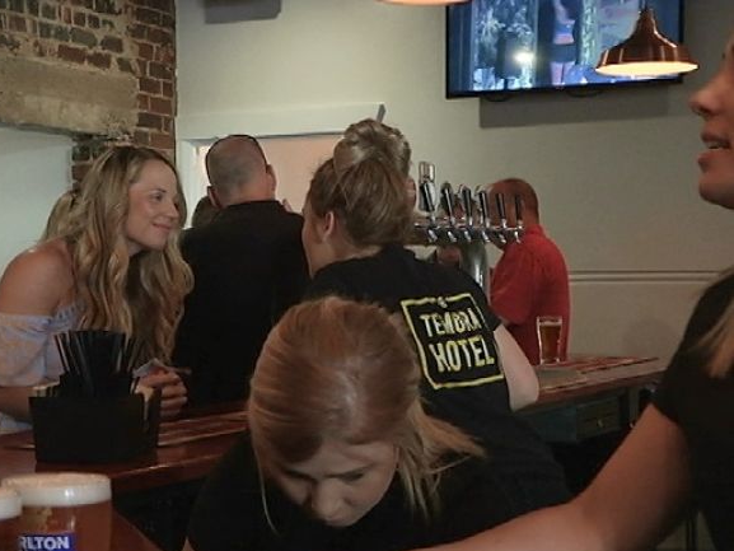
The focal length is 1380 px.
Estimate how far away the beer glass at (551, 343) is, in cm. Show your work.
Opposite edges: (549, 316), (549, 364)
Actual size ~ 16.5 cm
Size in pixels = 364 - 316 = 48 px
Distance from the camera = focal length * actual size / size in pixels = 1380 * 16.5 / 48 = 474.4 cm
